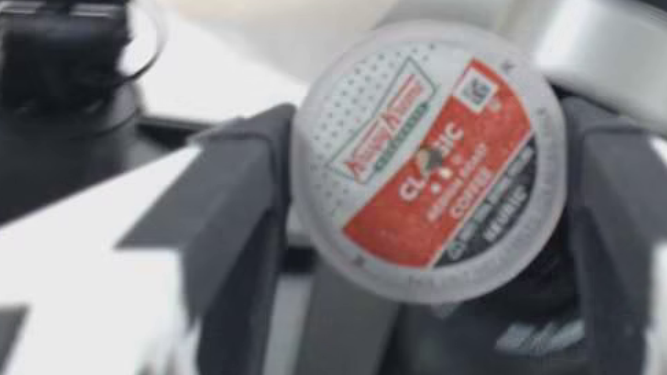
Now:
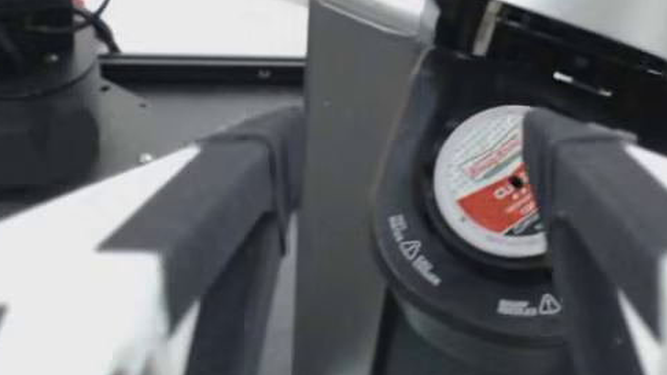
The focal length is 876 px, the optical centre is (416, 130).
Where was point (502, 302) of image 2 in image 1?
[512, 323]
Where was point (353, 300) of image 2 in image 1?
[360, 342]
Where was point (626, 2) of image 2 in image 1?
[639, 79]
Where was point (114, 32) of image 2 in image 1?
[148, 92]
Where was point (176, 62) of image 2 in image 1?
[204, 125]
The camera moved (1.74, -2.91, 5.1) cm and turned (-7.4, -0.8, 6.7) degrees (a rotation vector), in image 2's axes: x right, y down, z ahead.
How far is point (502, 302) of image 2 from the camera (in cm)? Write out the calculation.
Same point in image 1: (512, 323)
Lens distortion: small
Corrected for the turn = (512, 323) rotated by (7.4, 0.8, -6.7) degrees = (537, 195)
Shift in y = 195 − 302 = -107 px
Pixels from centre = 195 − 130 = 65 px
Depth = (focal length × move down − pixels from centre × move ahead) ÷ shift = (876 × (-2.91) − 65 × 5.1) ÷ (-107) = (-2549.16 − 331.5) ÷ (-107) = -2880.66 ÷ (-107) = 26.9 cm
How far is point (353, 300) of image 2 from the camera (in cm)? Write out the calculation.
Same point in image 1: (360, 342)
Lens distortion: small
Corrected for the turn = (360, 342) rotated by (7.4, 0.8, -6.7) degrees = (391, 230)
Shift in y = 230 − 300 = -70 px
Pixels from centre = 230 − 130 = 100 px
Depth = (focal length × move down − pixels from centre × move ahead) ÷ shift = (876 × (-2.91) − 100 × 5.1) ÷ (-70) = (-2549.16 − 510) ÷ (-70) = -3059.16 ÷ (-70) = 43.7 cm
